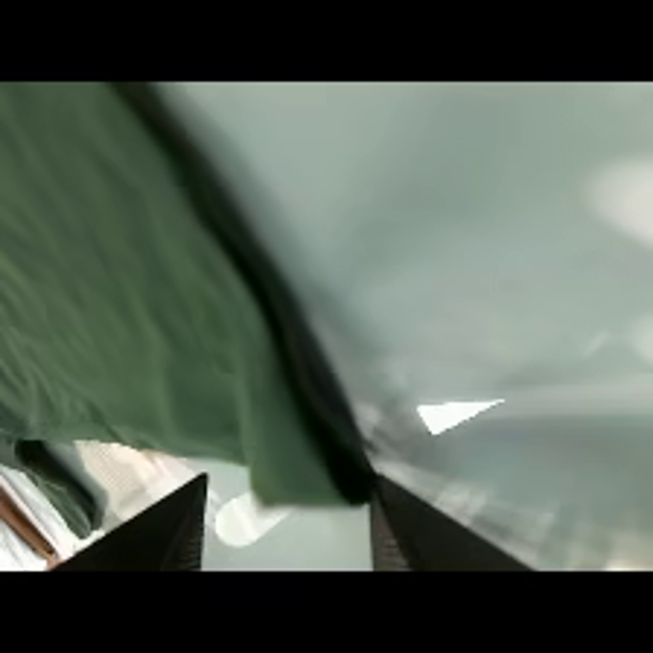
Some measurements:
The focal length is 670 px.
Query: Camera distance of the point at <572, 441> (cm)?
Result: 12.9 centimetres
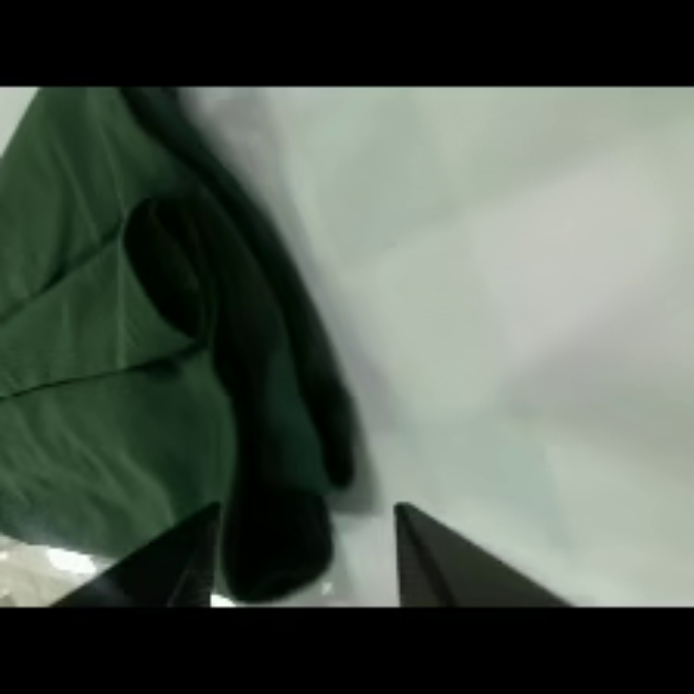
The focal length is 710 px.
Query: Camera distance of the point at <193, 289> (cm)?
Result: 22.0 centimetres
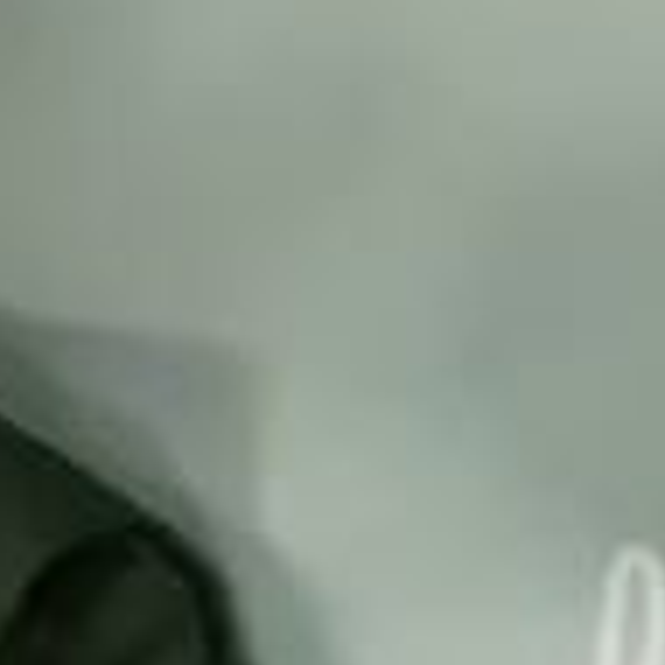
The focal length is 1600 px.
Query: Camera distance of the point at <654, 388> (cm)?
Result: 19.2 centimetres
